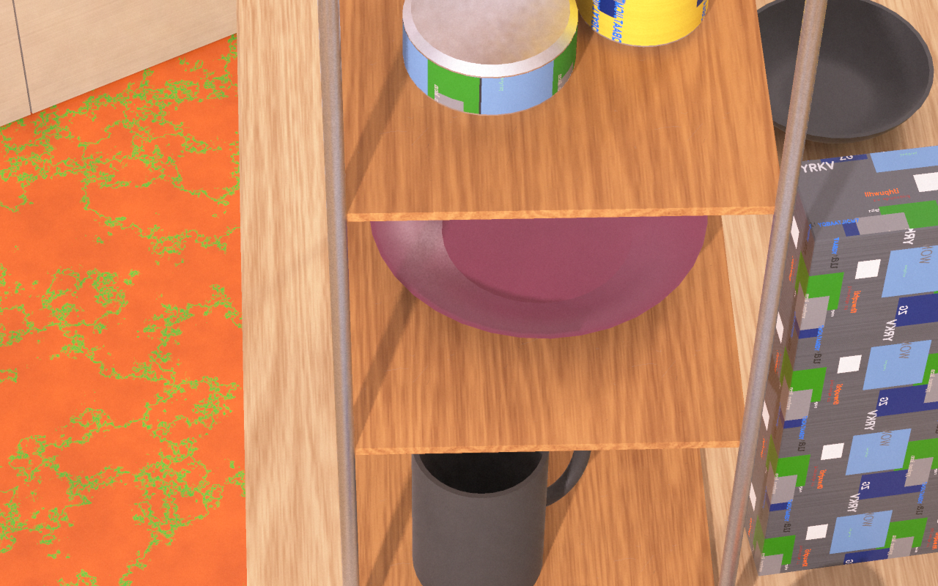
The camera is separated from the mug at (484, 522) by 1.51 m.
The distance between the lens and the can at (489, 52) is 1.29 m.
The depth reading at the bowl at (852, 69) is 1.86 m.
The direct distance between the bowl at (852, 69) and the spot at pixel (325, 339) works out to 0.42 m.
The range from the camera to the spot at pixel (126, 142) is 2.88 m.
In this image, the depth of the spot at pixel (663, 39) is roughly 1.34 m.
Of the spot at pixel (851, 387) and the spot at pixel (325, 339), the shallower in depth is the spot at pixel (851, 387).
